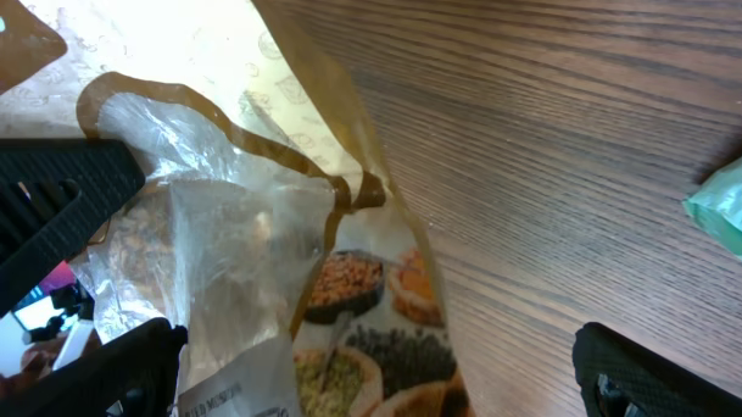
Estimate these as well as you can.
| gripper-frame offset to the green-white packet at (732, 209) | right 11 cm; up 1 cm; forward 4 cm |
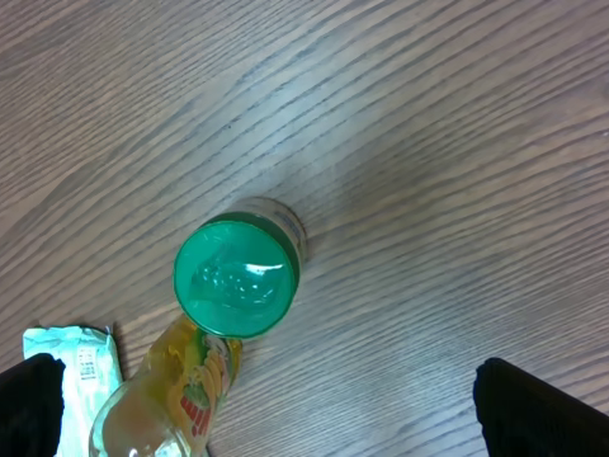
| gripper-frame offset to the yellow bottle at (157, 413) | left 6 cm; down 11 cm; forward 8 cm |
